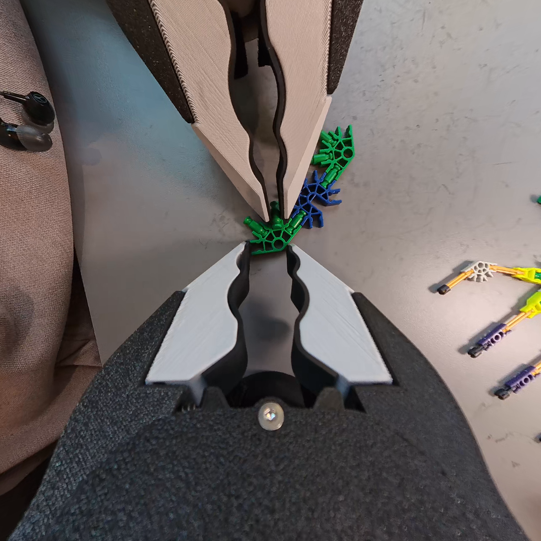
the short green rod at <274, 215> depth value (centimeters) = 14.7
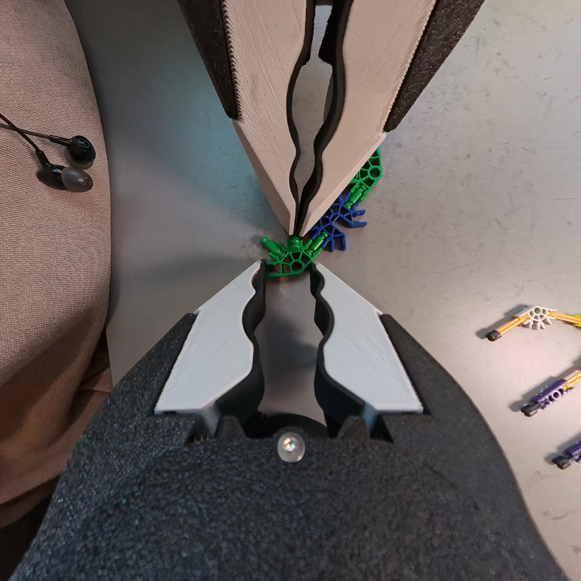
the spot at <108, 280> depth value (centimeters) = 15.0
